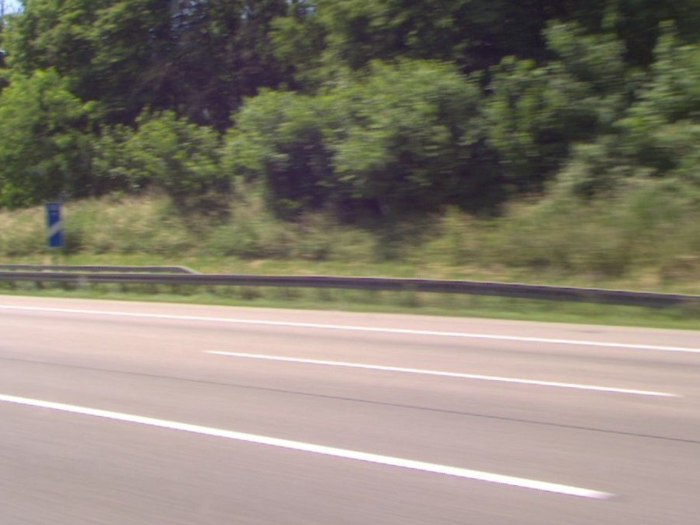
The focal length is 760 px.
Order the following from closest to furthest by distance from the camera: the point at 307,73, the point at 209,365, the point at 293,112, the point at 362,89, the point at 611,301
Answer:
the point at 209,365, the point at 611,301, the point at 362,89, the point at 293,112, the point at 307,73

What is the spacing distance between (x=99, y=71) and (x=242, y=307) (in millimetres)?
22022

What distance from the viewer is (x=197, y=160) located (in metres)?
28.2

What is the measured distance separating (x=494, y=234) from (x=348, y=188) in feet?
17.5

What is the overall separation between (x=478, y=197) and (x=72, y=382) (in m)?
16.2

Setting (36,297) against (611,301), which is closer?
(611,301)

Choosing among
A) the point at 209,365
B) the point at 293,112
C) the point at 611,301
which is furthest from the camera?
the point at 293,112

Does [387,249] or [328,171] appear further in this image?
[328,171]

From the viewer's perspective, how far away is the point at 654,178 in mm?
20429

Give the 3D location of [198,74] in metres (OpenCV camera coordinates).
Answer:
(-7.85, -9.35, 38.87)

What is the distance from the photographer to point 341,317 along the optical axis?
1684 centimetres

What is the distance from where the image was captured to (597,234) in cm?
1882

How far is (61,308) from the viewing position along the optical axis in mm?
18770

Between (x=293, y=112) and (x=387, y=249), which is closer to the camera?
(x=387, y=249)

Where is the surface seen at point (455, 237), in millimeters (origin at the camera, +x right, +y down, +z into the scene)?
(2906, -679, 21419)

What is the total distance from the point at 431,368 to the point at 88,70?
3299cm

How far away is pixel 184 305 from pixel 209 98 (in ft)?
59.9

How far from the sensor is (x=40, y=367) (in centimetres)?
948

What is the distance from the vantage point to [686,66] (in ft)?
69.7

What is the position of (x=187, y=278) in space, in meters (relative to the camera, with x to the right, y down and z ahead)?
(-4.81, 0.44, 22.32)

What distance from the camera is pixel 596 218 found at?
65.4 ft

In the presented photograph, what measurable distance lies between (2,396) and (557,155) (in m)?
18.3

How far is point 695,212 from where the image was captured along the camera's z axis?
1881 centimetres
